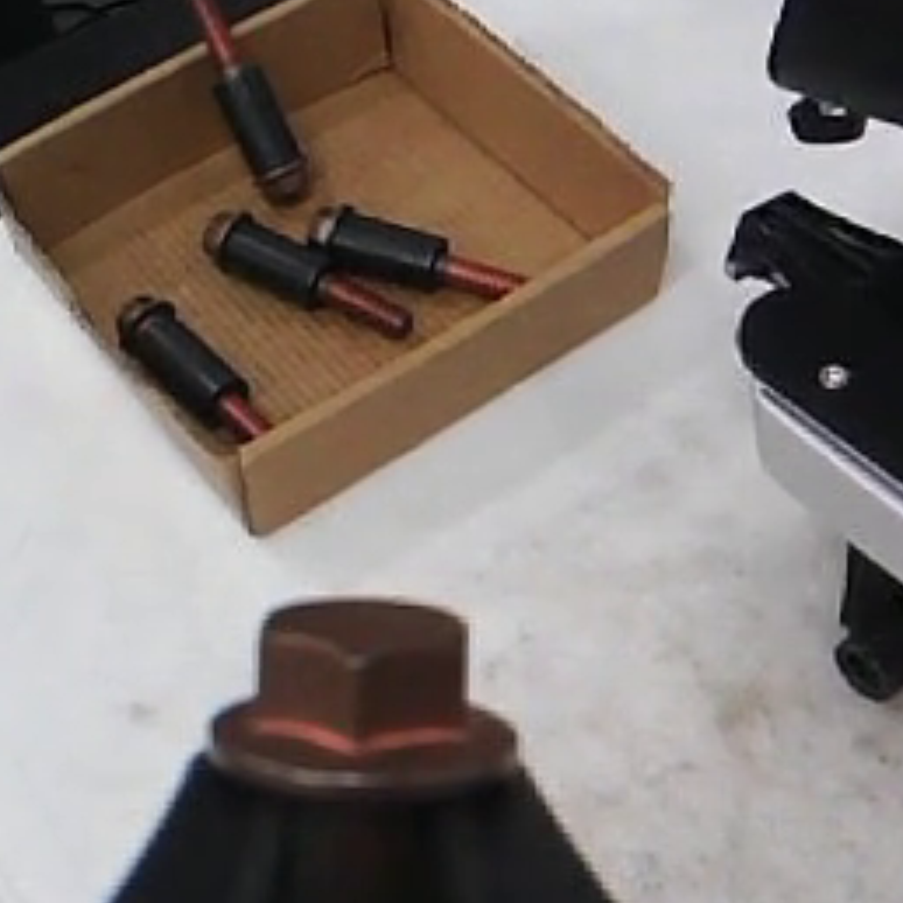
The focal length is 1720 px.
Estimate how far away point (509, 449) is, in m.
0.500
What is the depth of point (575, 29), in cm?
61.5
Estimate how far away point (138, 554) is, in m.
0.491
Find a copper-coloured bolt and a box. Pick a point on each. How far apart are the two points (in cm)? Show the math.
Copper-coloured bolt: at (365, 694), depth ≈ 10.9 cm
Box: at (477, 383), depth ≈ 49.9 cm
Offset in the image plane ≈ 4.8 cm
Depth offset = 49.9 − 10.9 = 39.0 cm
Total distance = √(offset in the image plane² + depth offset²) = √(4.8² + 39.0²) = 39.3 cm
